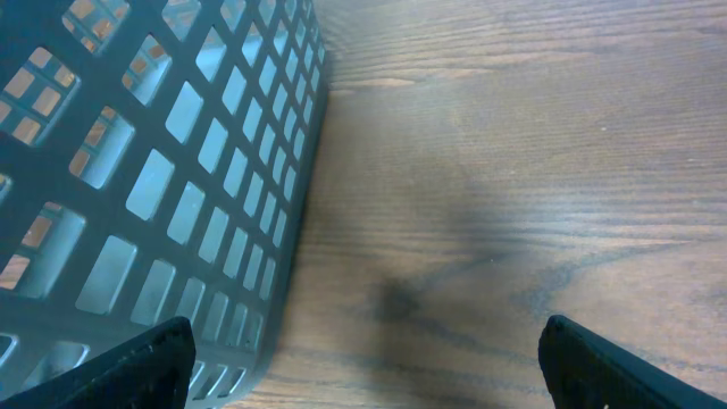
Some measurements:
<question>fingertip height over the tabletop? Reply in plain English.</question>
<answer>I'd estimate 156 mm.</answer>
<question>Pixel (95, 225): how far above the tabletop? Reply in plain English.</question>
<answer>It's 176 mm up.</answer>
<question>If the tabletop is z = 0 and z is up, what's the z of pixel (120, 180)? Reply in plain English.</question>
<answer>Its height is 175 mm.</answer>
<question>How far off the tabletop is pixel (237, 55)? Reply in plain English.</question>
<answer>Its height is 148 mm.</answer>
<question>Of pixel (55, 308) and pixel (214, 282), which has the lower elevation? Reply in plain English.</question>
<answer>Pixel (214, 282) is lower.</answer>
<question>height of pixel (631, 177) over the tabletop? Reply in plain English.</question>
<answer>It's 0 mm up.</answer>
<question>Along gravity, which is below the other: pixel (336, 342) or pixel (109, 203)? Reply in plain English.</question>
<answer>It's pixel (336, 342).</answer>
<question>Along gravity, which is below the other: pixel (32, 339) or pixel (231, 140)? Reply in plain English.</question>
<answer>It's pixel (231, 140).</answer>
